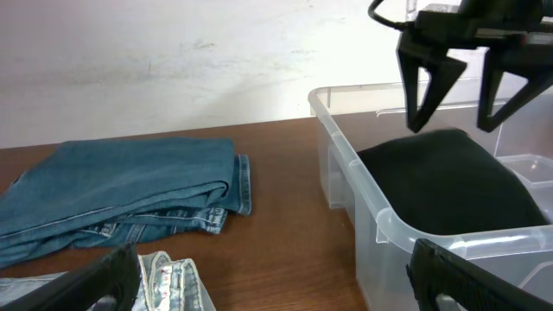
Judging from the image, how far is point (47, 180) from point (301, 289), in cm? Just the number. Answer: 37.9
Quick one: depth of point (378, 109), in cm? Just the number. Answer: 36.8
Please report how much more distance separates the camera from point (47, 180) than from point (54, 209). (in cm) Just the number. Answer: 7.4
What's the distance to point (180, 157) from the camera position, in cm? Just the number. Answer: 44.0
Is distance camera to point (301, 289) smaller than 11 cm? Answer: No
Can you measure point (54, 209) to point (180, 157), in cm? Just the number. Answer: 17.0
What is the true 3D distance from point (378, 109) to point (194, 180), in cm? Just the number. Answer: 25.4
